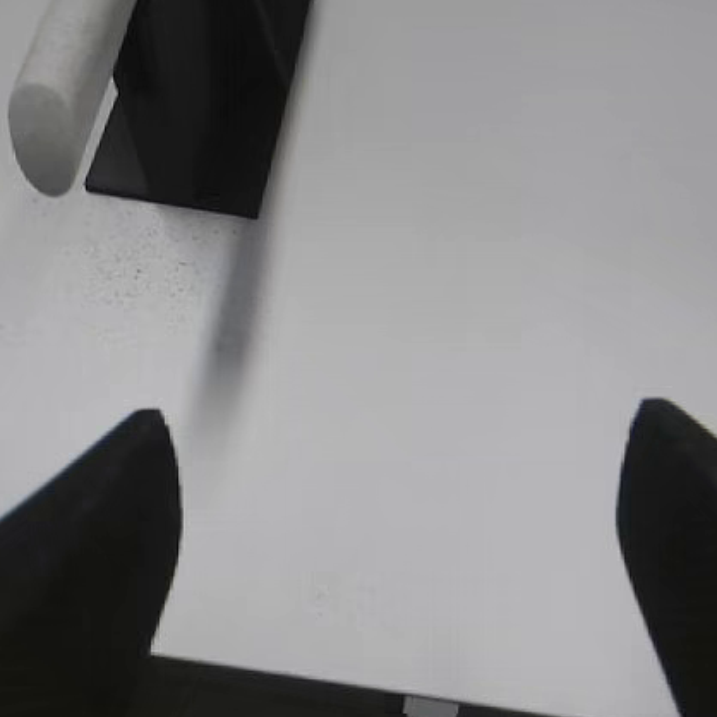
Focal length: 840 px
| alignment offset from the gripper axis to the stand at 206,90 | 0.082 m left, then 0.003 m up |
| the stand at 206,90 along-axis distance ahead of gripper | 0.275 m |
